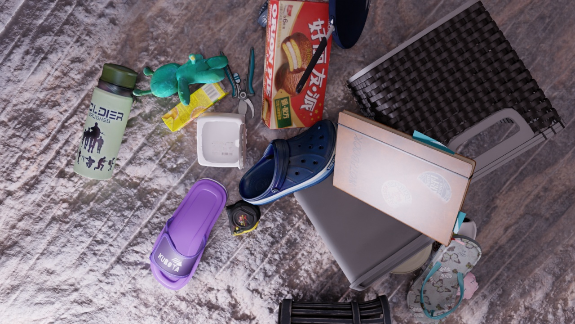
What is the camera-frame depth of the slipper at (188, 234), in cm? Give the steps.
Opposite edges: (211, 179), (163, 285)
Actual size parallel to the image plane ≈ 24.9 cm
Size in pixels = √((211 - 163)² + (285 - 179)²) = 116 px
Focal length ≈ 410 px
Distance from the camera = focal length · actual size / size in pixels = 410 · 24.9 / 116 = 88.0 cm
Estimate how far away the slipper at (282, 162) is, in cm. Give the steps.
Opposite edges: (239, 185), (335, 145)
Actual size parallel to the image plane ≈ 20.6 cm
Size in pixels = √((335 - 239)² + (185 - 145)²) = 104 px
Distance from the camera = focal length · actual size / size in pixels = 410 · 20.6 / 104 = 81.2 cm
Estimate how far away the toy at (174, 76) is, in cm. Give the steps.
Opposite edges: (143, 71), (225, 77)
Actual size parallel to the image plane ≈ 16.1 cm
Size in pixels = √((225 - 143)² + (77 - 71)²) = 82 px
Distance from the camera = focal length · actual size / size in pixels = 410 · 16.1 / 82 = 80.5 cm
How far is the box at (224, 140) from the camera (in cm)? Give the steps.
Opposite edges: (221, 112), (221, 167)
Actual size parallel to the image plane ≈ 10.8 cm
Size in pixels = 167 - 112 = 55 px
Distance from the camera = focal length · actual size / size in pixels = 410 · 10.8 / 55 = 80.5 cm
